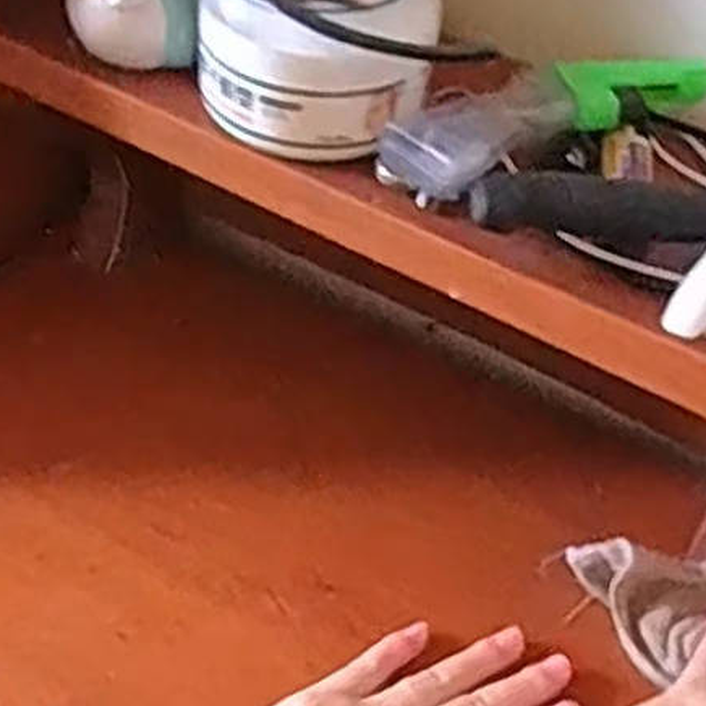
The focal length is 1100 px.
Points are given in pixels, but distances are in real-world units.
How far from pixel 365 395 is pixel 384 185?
0.250 metres

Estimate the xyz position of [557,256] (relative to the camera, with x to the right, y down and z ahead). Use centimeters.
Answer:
(7.5, -3.5, 40.2)

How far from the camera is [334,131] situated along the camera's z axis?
1.352 feet

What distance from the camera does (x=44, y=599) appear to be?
47.2 cm

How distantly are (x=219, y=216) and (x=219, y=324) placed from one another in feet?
0.211

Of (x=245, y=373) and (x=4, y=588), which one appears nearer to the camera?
(x=4, y=588)

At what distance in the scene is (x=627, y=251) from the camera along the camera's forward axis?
1.304ft

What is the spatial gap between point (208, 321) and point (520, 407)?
7.44 inches

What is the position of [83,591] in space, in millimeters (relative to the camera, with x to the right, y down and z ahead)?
(-116, 103, 477)

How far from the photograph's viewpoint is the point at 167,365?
646 mm

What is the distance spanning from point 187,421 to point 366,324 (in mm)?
120

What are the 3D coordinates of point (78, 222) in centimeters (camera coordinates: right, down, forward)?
(-15.4, -7.3, 61.2)

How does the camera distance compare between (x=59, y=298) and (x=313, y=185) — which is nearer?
(x=313, y=185)

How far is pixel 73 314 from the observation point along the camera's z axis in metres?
0.623

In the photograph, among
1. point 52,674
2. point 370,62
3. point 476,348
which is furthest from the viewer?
point 476,348

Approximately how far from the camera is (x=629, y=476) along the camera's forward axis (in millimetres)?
590

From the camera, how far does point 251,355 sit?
2.152ft

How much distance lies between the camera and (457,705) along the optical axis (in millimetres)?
445

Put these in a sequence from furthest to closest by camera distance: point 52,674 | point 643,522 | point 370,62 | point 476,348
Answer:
point 476,348, point 643,522, point 52,674, point 370,62

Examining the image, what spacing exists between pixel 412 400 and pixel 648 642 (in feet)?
0.696

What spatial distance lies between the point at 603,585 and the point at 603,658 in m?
0.032

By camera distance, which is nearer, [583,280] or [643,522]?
[583,280]

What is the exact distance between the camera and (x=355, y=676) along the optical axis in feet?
1.473
